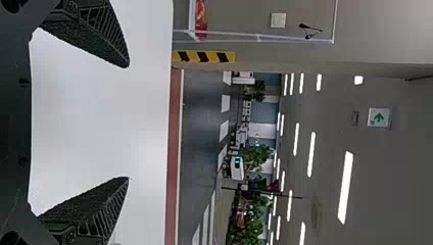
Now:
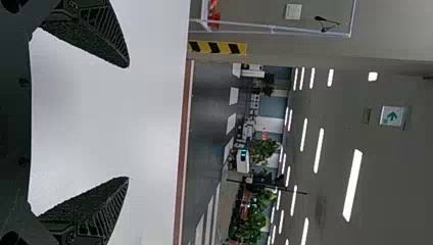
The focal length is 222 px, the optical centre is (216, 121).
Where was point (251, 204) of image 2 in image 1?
[248, 211]
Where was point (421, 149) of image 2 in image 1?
[407, 149]
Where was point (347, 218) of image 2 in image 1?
[342, 221]
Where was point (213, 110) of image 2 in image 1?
[205, 118]
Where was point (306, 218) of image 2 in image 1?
[303, 223]
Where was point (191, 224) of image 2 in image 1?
[187, 232]
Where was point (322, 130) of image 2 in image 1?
[313, 134]
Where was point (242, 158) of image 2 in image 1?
[236, 165]
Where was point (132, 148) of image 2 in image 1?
[116, 158]
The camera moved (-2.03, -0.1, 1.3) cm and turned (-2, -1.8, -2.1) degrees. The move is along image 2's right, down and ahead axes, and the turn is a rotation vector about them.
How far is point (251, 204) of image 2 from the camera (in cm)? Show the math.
Same point in image 1: (248, 211)
Lens distortion: small
Without the rotation = (248, 211) rotated by (2, 1.8, 2.1) degrees = (252, 204)
Disparity in x = 252 - 251 = 1 px, too small to triangulate
Estimated depth ≈ 1220.1 cm
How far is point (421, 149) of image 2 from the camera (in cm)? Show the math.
Same point in image 1: (407, 149)
Lens distortion: small
Without the rotation = (407, 149) rotated by (2, 1.8, 2.1) degrees = (418, 149)
Disparity in x = 418 - 421 = -3 px, too small to triangulate
Estimated depth ≈ 232.8 cm
